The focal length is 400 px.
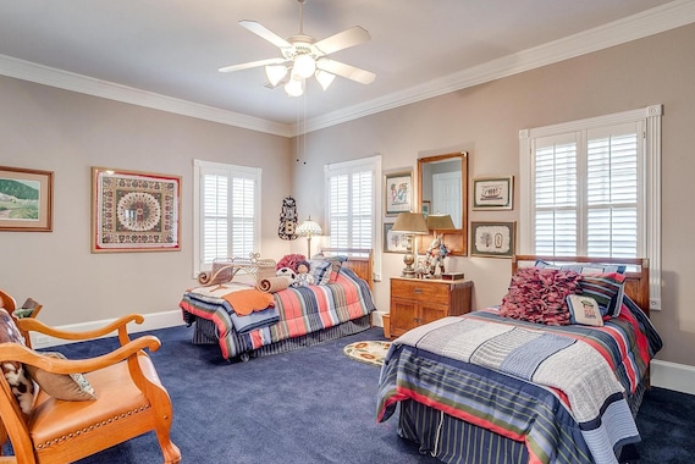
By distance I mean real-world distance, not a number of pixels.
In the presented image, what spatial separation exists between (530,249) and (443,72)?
207cm

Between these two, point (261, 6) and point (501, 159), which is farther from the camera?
point (501, 159)

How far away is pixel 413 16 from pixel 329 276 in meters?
2.82

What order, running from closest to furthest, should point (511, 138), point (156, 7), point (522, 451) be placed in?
point (522, 451), point (156, 7), point (511, 138)

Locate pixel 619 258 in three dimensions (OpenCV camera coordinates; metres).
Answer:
(2.25, 0.22, 3.36)

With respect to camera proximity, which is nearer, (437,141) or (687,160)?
(687,160)

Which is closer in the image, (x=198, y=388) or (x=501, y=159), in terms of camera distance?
(x=198, y=388)

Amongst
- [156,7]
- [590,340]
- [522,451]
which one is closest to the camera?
[522,451]

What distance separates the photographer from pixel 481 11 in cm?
317

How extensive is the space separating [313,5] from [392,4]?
593 mm

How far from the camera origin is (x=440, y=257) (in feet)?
14.2

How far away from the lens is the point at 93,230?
4.56m

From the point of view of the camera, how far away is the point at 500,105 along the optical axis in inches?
163

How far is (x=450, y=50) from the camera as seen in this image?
385 cm

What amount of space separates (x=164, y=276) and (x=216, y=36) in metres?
3.04

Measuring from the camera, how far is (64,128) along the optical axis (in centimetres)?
438

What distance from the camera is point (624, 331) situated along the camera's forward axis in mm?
2640

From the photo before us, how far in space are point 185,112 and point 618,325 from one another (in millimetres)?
5210

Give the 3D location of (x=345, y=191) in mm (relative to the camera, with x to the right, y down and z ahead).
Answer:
(-37, -566, 5658)

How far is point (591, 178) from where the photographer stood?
11.7 ft

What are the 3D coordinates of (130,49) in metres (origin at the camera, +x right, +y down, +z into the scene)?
(-2.02, -1.69, 3.77)

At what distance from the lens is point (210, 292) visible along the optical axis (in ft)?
13.2

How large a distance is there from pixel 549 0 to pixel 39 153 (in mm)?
4922
